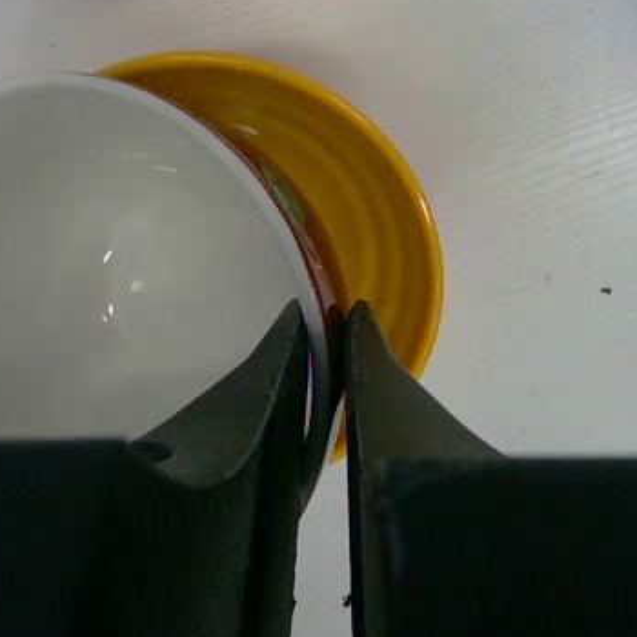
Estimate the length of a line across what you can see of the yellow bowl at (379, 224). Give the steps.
Physical size ≈ 11.0 cm
Opposite edges: (193, 53), (443, 300)
Size in the image = √((443 − 193)² + (300 − 53)²) = 351 px
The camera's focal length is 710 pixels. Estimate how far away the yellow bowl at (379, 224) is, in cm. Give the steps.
Distance = focal length × physical size / size in the image = 710 × 11.0 / 351 = 22.3 cm
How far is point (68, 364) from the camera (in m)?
0.176
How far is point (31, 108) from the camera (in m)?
0.142
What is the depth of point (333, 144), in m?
0.230
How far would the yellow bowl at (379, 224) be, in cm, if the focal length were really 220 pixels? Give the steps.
Distance = focal length × physical size / size in the image = 220 × 11.0 / 351 = 6.9 cm
